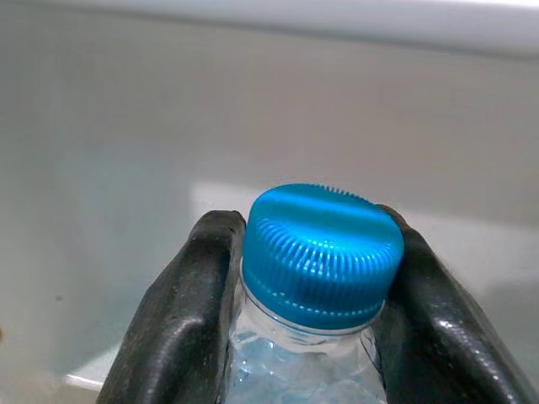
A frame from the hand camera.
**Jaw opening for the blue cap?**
Approximately 29 mm

